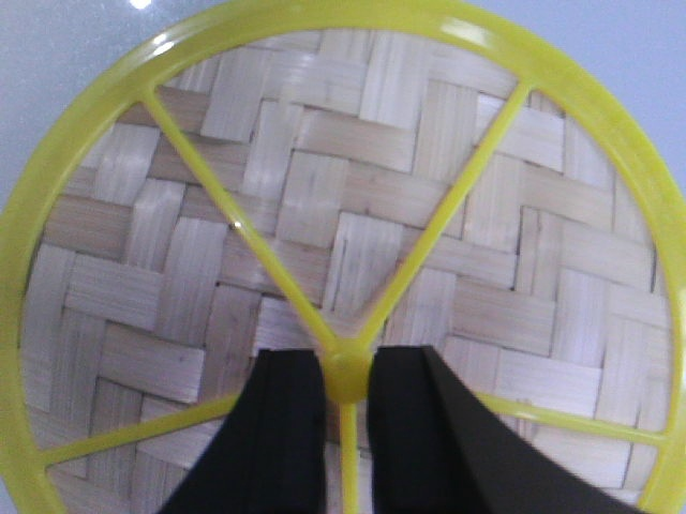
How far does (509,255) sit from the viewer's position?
146 mm

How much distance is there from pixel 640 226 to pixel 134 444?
0.158m

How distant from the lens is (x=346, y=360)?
0.442 ft

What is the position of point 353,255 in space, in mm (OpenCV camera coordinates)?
(4, 3, 142)

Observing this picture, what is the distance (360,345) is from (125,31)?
132 millimetres

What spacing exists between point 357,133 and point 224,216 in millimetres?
44

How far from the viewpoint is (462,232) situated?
0.476 ft

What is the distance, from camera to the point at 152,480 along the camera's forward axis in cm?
14.6

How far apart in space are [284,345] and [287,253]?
2.4 centimetres

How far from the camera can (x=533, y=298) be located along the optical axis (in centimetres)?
14.6

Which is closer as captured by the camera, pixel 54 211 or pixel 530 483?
pixel 530 483

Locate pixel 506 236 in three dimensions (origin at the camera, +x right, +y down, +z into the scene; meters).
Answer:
(0.046, -0.002, 0.147)

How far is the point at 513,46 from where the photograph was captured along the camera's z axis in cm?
16.0

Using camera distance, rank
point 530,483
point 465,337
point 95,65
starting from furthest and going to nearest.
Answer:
1. point 95,65
2. point 465,337
3. point 530,483

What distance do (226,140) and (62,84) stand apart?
0.071m

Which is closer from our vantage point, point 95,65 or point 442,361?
point 442,361

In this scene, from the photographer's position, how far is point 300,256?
0.142m

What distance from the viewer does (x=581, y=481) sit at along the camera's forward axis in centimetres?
7.1

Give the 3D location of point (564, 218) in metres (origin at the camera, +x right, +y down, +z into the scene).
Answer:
(0.064, -0.007, 0.152)

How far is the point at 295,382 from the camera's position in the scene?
0.098m

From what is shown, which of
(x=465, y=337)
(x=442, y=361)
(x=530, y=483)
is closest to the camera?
(x=530, y=483)

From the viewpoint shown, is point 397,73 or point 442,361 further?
point 397,73
